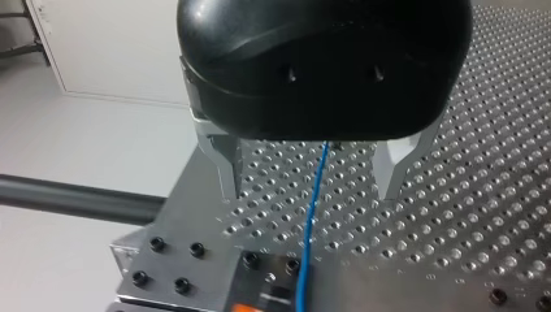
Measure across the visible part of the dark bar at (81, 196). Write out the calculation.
Actual size ≈ 2.9 cm
Edge pixels: (78, 216), (83, 186)
Apparent size = sqrt((83 - 78)^2 + (216 - 186)^2) = 30 px
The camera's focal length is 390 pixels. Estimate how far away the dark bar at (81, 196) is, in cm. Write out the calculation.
Distance = focal length * actual size / apparent size = 390 * 2.9 / 30 = 37.7 cm
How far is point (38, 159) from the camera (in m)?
1.413
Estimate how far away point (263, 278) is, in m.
0.273
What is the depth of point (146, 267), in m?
0.282
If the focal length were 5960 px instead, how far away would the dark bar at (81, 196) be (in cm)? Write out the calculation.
Distance = focal length * actual size / apparent size = 5960 * 2.9 / 30 = 576.1 cm
